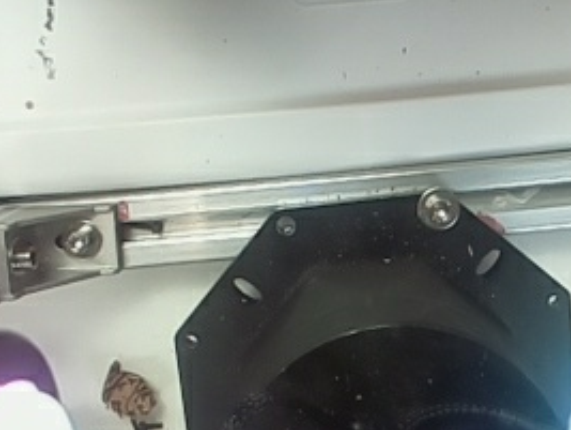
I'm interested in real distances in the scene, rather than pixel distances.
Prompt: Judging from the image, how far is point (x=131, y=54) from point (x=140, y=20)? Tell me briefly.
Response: Just about 15 mm.

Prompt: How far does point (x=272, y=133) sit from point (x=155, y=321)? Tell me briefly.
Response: The distance is about 95 mm.

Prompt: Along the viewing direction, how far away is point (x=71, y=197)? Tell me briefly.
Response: Approximately 297 mm.

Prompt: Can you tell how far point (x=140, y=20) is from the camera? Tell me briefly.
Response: It's 284 mm away.

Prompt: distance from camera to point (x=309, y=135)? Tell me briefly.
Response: About 287 mm.

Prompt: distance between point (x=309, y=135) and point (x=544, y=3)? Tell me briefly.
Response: roughly 110 mm

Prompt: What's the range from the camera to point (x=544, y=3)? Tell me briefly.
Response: 275 mm or so.

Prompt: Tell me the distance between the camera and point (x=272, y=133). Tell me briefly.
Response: About 287 mm from the camera.

